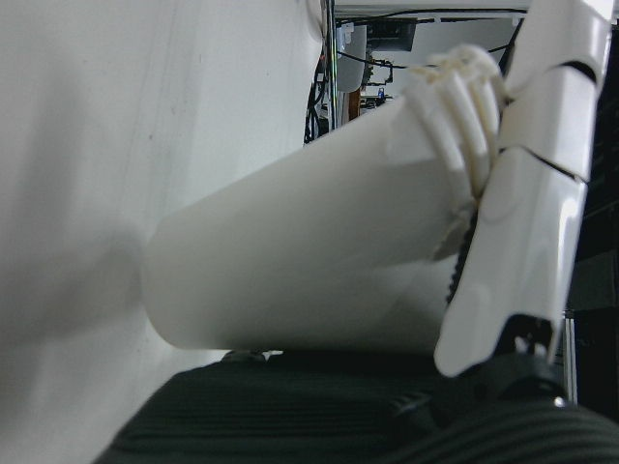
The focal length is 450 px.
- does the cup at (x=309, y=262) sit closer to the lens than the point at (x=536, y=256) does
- no
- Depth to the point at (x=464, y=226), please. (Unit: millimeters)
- I'd estimate 93 mm.
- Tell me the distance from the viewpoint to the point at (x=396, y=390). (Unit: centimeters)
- Approximately 8.8 cm.
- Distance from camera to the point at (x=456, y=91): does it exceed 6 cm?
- yes
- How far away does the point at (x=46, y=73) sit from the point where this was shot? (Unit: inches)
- 5.2 in from the camera.
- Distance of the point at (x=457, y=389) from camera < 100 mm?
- yes
